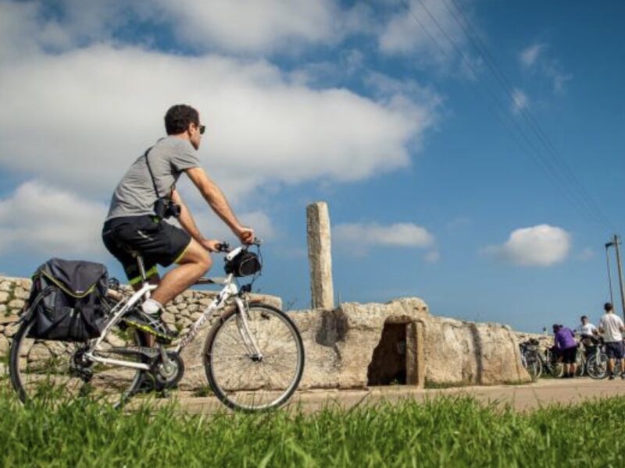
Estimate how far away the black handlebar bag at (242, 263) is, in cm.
519.1
